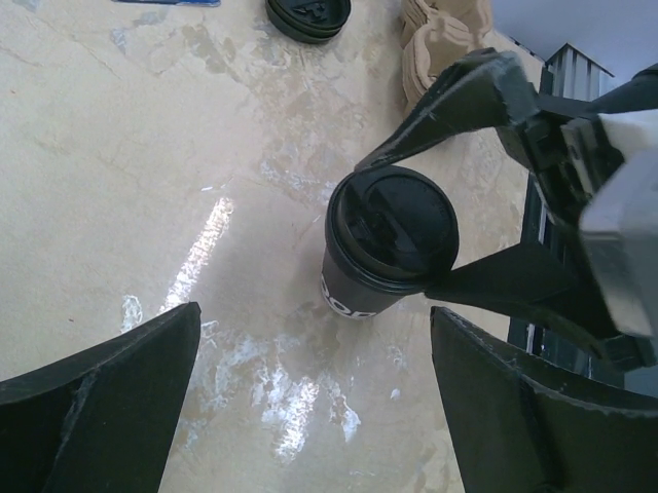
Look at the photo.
Prompt: So if I just push forward from here, do I pass within 0.05 metres of the black lid near [396, 218]?
A) Yes
B) No
Response: B

Prompt: How far ahead along the tool axis is the black lid near [396, 218] from the TCP?
A) 0.095 metres
B) 0.059 metres
C) 0.153 metres
D) 0.037 metres
Response: A

